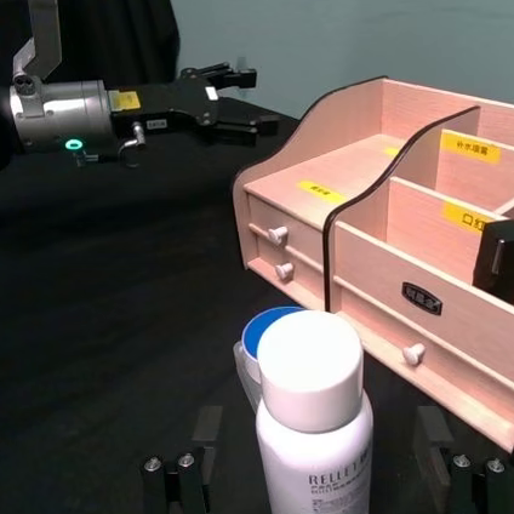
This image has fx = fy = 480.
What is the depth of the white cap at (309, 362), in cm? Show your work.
Actual span: about 4.0 cm
Opposite edges: (309, 310), (309, 432)
Span in pixels = 432 - 310 = 122 px
Distance = focal length * actual span / span in pixels = 480 * 4.0 / 122 = 15.7 cm
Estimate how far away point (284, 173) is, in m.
0.42
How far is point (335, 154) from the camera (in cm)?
44.8
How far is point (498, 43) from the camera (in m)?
0.50
